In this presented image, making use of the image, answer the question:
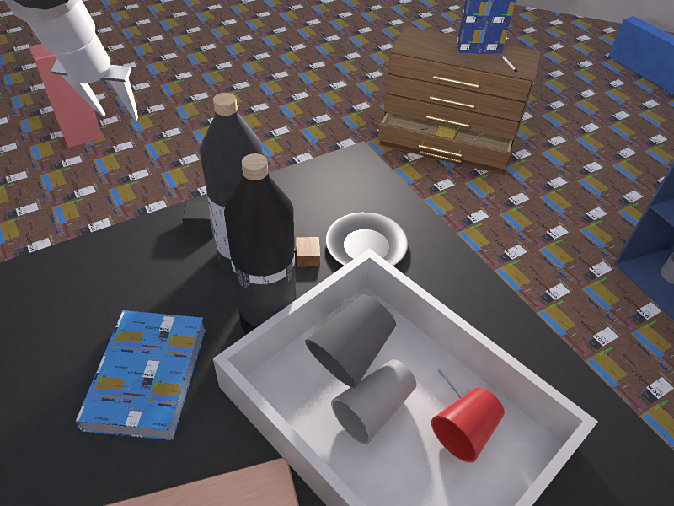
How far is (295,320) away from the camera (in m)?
0.839

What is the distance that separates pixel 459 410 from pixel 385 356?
0.160m

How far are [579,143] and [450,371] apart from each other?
6.629ft

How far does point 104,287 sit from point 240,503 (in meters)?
0.430

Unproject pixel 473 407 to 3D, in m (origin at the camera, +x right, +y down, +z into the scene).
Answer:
(0.175, 0.197, 0.732)

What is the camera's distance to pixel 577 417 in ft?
2.374

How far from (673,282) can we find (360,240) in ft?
4.857

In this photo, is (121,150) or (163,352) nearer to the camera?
(163,352)

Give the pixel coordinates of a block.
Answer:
(307, 251)

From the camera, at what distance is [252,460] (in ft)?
2.451

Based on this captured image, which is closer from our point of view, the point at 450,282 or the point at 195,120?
the point at 450,282

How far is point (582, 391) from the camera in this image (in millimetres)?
833

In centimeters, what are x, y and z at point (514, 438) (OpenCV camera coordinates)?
(24.0, 25.2, 77.7)

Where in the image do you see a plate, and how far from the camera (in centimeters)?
[365,236], 102.6 centimeters

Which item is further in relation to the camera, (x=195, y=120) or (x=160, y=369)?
(x=195, y=120)

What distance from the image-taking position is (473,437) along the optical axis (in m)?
0.707

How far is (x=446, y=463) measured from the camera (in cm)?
75.1

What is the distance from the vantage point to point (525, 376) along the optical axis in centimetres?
76.0

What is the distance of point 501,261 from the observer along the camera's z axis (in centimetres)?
203.7
